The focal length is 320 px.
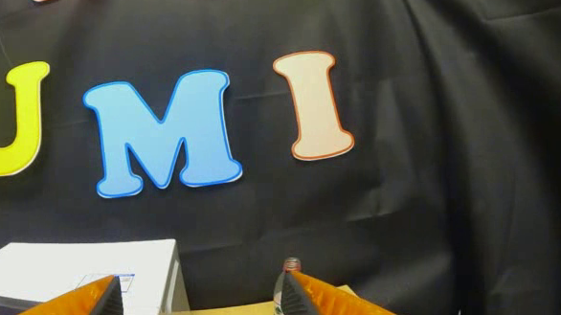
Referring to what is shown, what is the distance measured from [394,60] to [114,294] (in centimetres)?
84.4

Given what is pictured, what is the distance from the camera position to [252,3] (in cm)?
68.5

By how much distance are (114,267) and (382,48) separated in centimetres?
85.7

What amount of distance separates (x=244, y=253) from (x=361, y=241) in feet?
1.012

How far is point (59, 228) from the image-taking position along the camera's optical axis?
0.548 meters

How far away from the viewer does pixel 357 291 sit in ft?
2.522

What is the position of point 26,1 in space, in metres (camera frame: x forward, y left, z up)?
(0.490, 0.630, 0.483)

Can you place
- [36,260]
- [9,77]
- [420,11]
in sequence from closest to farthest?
[36,260] < [9,77] < [420,11]

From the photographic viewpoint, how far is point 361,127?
0.757 meters

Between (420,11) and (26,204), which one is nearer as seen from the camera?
(26,204)

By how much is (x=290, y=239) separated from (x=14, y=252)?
62.4cm

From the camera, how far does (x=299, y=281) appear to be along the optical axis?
0.141 m

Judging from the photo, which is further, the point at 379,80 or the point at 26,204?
the point at 379,80

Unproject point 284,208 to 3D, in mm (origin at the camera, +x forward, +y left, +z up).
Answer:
(705, -13, -133)

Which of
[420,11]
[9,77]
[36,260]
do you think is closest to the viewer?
[36,260]

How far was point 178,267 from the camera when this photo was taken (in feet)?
1.758

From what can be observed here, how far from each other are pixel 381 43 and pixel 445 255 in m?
0.693

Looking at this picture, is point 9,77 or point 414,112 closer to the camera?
point 9,77

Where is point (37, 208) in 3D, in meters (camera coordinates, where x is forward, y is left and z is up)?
(0.529, 0.545, -0.141)

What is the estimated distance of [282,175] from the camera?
70.5 cm

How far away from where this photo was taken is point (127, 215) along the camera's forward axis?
0.602m

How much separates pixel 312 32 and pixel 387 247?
0.670m

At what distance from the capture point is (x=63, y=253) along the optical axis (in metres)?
0.458
